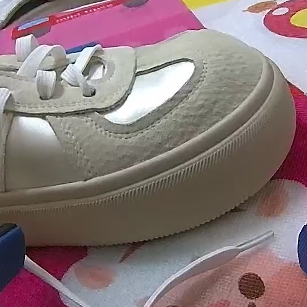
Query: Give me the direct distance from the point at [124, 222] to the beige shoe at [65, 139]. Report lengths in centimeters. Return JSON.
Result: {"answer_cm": 4.2}
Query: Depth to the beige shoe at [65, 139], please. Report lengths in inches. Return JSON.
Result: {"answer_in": 6.7}
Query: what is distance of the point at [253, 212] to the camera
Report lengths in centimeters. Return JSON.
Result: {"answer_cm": 18.1}
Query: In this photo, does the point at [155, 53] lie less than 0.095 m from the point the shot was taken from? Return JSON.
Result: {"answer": false}
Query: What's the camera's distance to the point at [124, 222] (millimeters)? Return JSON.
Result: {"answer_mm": 175}
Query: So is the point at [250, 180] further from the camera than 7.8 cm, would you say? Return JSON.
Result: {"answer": true}
